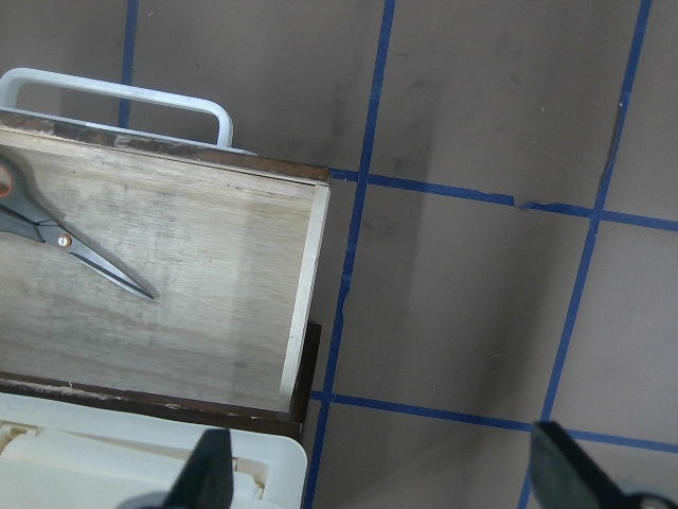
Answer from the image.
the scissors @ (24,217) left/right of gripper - left
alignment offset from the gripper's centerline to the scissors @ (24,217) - 26.3 centimeters to the left; 6.6 centimeters up
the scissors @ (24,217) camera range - 38.5 centimeters
